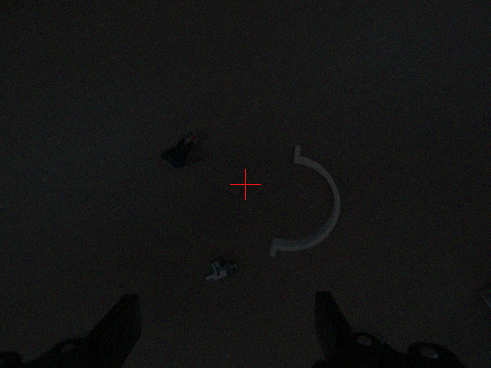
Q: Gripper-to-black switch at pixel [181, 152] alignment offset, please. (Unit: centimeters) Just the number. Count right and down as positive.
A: (-9.4, -9.0)
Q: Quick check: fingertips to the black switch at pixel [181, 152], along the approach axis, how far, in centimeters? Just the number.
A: 31.0
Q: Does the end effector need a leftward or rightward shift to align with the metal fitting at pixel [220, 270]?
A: left
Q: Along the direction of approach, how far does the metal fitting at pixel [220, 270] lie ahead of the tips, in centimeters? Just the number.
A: 36.3
